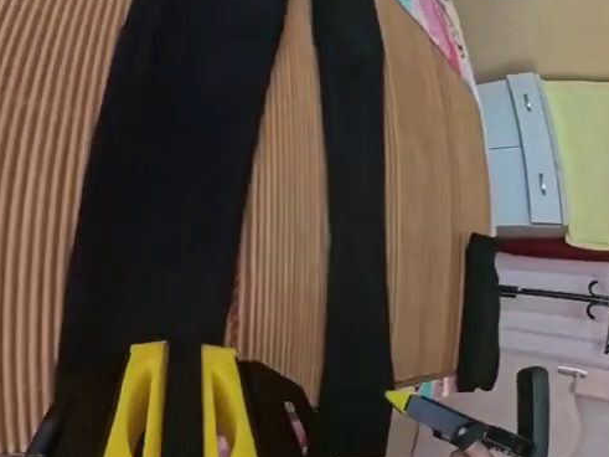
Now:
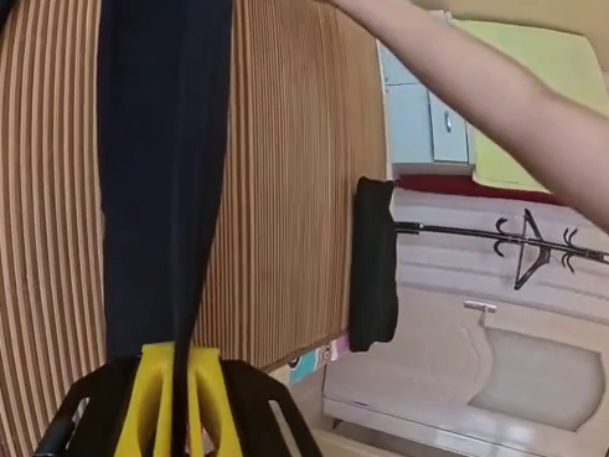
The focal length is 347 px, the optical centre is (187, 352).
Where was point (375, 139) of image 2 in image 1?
[482, 198]
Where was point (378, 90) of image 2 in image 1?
[483, 153]
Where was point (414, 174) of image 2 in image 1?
[514, 238]
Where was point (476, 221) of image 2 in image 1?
[570, 284]
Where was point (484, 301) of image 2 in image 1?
[576, 366]
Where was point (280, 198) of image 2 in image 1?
[408, 247]
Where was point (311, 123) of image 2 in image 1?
[432, 185]
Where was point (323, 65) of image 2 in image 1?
[440, 132]
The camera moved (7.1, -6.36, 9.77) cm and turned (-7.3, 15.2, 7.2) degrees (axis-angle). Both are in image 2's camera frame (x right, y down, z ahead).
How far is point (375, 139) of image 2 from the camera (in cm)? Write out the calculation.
Match in image 1: (482, 198)
Lens distortion: too large to triangulate
Estimated depth ≈ 70.3 cm
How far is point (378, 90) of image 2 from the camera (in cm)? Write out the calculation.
Match in image 1: (483, 153)
Lens distortion: too large to triangulate
Estimated depth ≈ 71.0 cm
